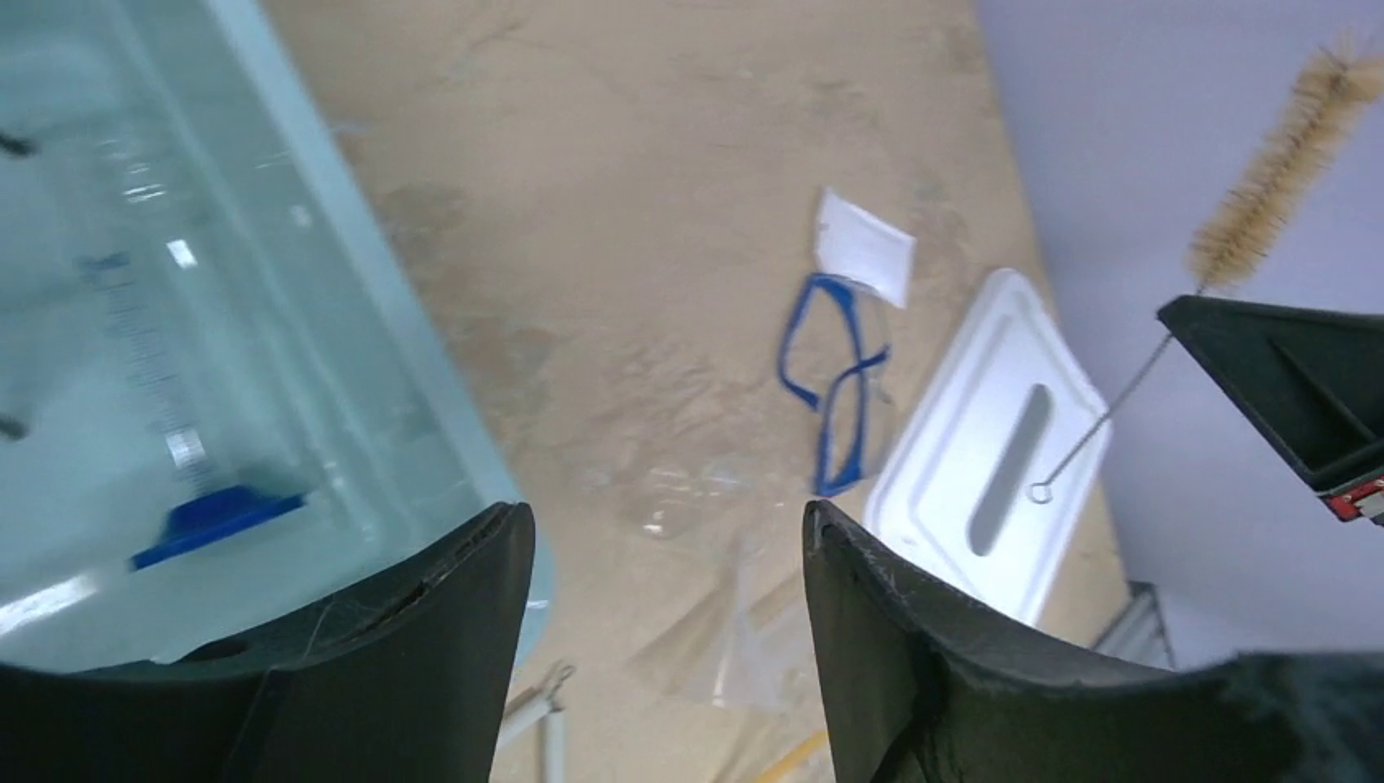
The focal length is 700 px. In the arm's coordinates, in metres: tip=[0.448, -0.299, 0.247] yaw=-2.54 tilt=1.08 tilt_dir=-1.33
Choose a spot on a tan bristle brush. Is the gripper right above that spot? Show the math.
Tan bristle brush: at (1339, 85)
Going straight down, the gripper lands at: (425, 504)
Error right in the image ≈ 0.244 m
Error up in the image ≈ 0.151 m
Image right, in the arm's axes = (cos(yaw), sin(yaw)) = (cos(-2.54), sin(-2.54)) = (-0.824, -0.566)
Image up, in the arm's axes = (-sin(yaw), cos(yaw)) = (0.566, -0.824)
Move = error right × image right + error up × image up = 0.244 × (-0.824, -0.566) + 0.151 × (0.566, -0.824) = (-0.116, -0.263) m
Goal = tip + move = (0.448, -0.299) + (-0.116, -0.263) = (0.332, -0.562) m
Length of the move = √((-0.116)² + (-0.263)²) = 0.287 m
Lined up (within 0.02 m)? 0.287 ≥ 0.02, so no
